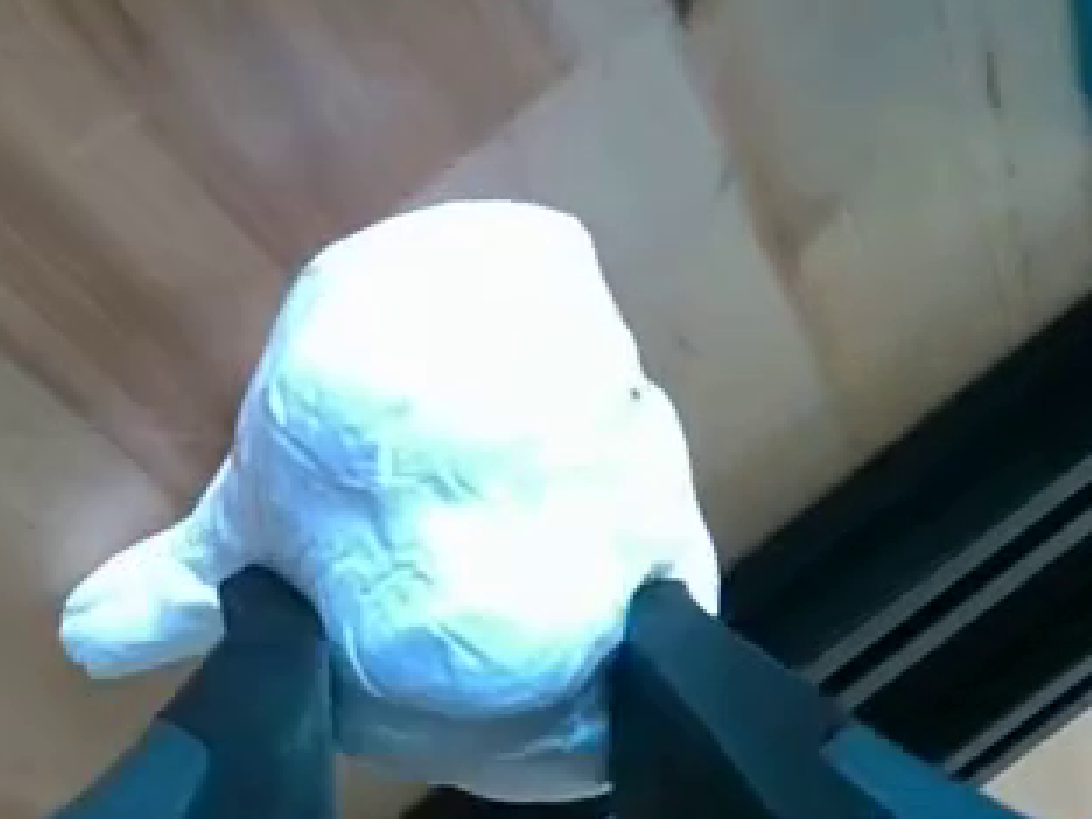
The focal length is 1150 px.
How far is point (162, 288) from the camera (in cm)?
12.4
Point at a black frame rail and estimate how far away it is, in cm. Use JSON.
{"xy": [1072, 505], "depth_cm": 18.6}
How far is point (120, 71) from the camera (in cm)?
11.0
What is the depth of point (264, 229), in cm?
12.5
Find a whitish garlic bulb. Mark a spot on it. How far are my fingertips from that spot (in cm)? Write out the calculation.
Where the fingertips would meet: pixel (500, 631), depth ≈ 10.9 cm
Whitish garlic bulb: pixel (460, 484), depth ≈ 9.4 cm
Forward = object depth − fingertip depth = 9.4 − 10.9 = -1.5 cm
Right of the fingertips ≈ -0.5 cm
Down from the fingertips ≈ -1.5 cm
Total distance = √(forward² + right² + down²) = √((-1.5)² + (-0.5)² + (-1.5)²) = 2.2 cm
